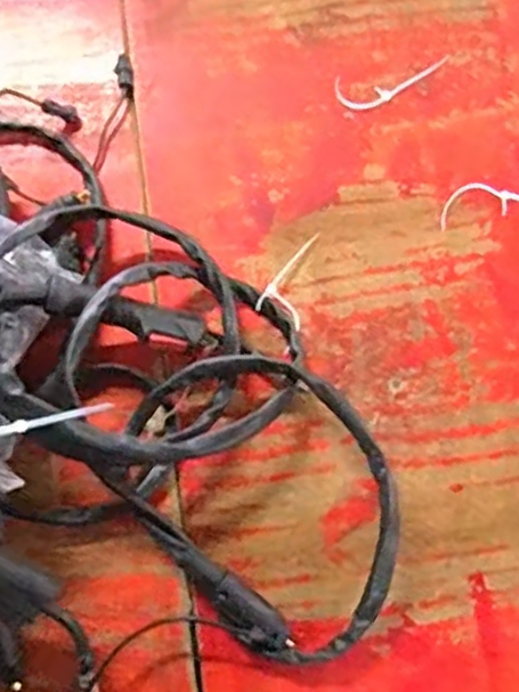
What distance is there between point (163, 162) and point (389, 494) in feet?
1.391

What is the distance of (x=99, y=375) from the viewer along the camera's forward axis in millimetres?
741

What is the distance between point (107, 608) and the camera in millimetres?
712

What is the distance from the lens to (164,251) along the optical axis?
78.4 cm

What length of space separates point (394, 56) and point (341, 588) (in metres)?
0.572

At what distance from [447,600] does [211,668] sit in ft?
0.753

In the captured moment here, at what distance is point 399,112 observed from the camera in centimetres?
79.5

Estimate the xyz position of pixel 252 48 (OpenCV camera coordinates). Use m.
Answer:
(-0.008, -0.342, 0.821)

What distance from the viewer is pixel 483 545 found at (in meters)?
0.712

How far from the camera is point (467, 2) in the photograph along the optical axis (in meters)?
0.817

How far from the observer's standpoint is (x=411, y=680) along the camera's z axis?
696 millimetres

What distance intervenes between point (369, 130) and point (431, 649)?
0.529 meters

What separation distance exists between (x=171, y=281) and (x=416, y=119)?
12.79 inches

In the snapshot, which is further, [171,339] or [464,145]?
[464,145]

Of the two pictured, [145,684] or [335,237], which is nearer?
[145,684]

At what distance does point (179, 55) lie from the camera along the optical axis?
0.820 m

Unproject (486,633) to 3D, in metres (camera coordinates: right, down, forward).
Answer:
(0.210, 0.265, 0.691)

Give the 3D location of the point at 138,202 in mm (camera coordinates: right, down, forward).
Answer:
(-131, -155, 786)

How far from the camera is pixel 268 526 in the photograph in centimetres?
71.3

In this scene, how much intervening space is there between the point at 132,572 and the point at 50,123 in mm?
489
